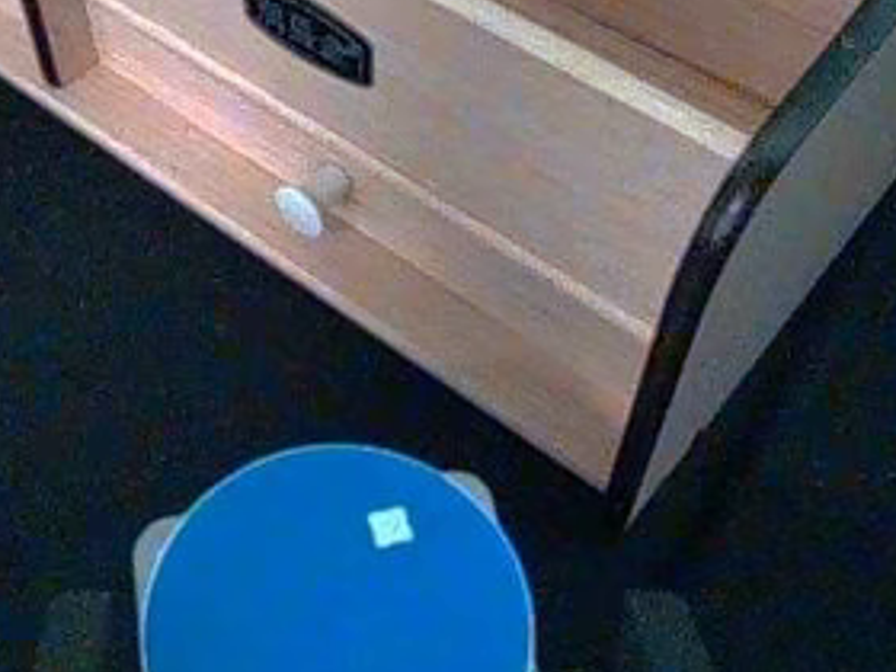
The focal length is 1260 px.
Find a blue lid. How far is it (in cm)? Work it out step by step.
Location: (334, 644)
Edge pixels: (142, 636), (532, 636)
Size in the image = 532 − 142 = 390 px
Actual size ≈ 5.2 cm
Distance = focal length × actual size / size in the image = 1260 × 5.2 / 390 = 16.8 cm
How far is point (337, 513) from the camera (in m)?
0.179
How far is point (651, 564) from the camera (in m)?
0.231
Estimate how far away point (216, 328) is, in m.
0.268
